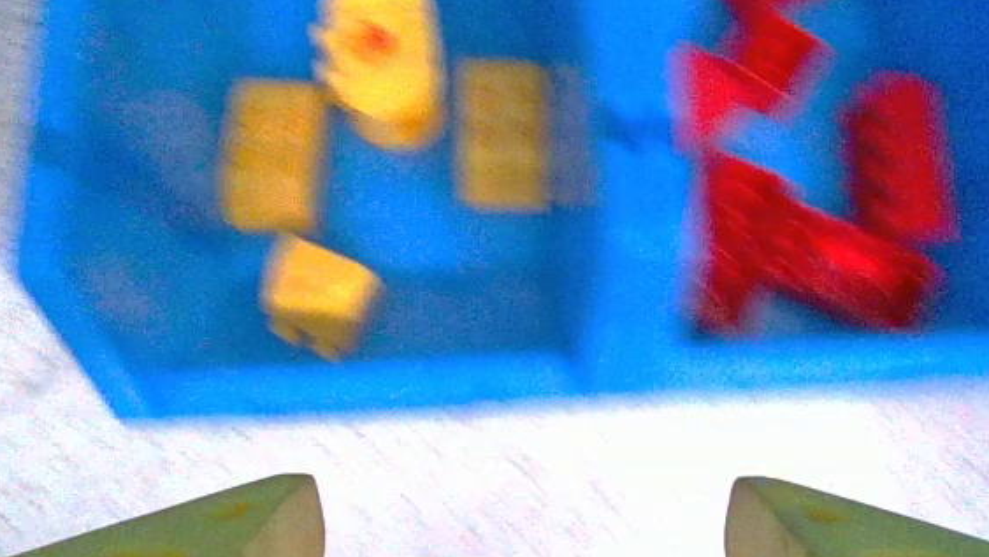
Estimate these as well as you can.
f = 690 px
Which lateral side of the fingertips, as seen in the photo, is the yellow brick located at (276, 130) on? Left
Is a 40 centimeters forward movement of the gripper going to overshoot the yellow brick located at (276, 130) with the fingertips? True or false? True
